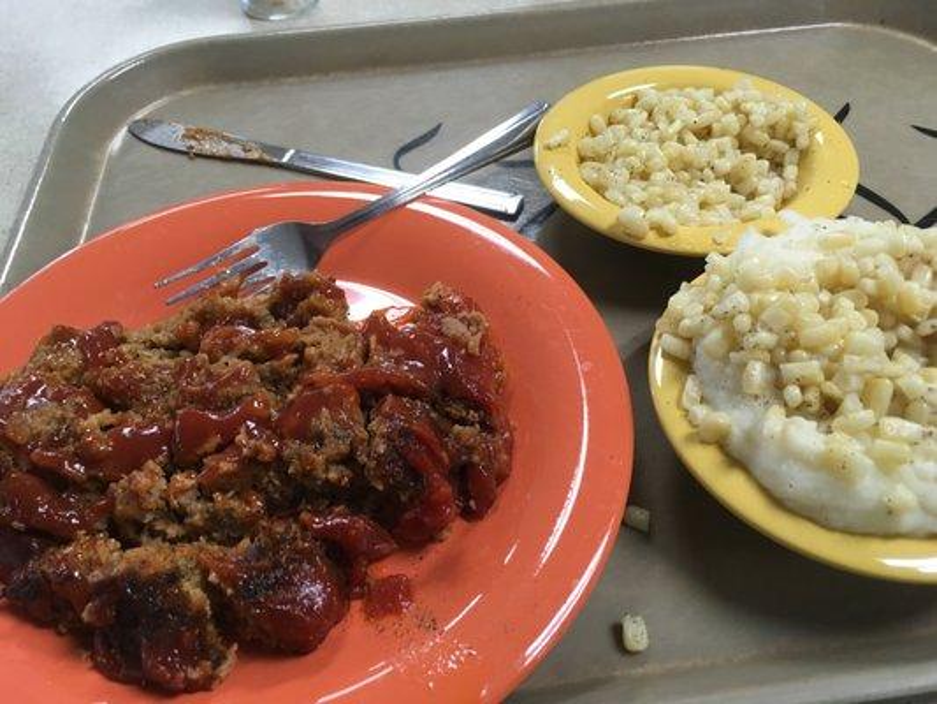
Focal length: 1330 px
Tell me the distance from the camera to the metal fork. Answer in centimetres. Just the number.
55.7

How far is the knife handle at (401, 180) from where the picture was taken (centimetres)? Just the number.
61.9

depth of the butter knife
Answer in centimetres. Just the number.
64.8

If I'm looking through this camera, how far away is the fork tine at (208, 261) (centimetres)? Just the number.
54.8

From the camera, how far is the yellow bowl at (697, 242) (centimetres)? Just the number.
54.7

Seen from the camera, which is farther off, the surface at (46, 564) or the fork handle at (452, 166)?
fork handle at (452, 166)

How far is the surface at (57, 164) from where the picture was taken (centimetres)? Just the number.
65.0

